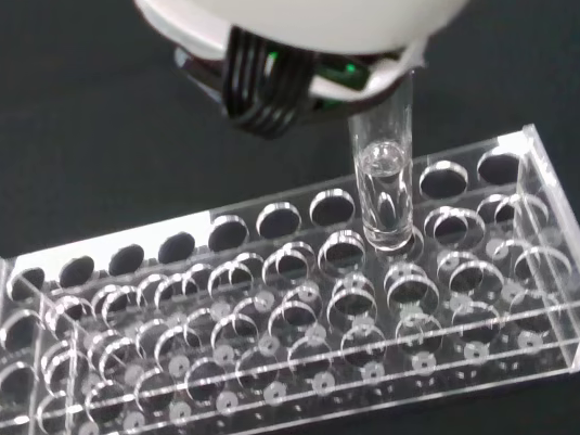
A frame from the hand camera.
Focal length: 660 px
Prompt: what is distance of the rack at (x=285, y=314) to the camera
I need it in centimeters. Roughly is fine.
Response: 33 cm.

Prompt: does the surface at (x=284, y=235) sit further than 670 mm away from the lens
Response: No.

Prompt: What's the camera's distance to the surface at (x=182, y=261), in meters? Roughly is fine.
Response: 0.34 m.

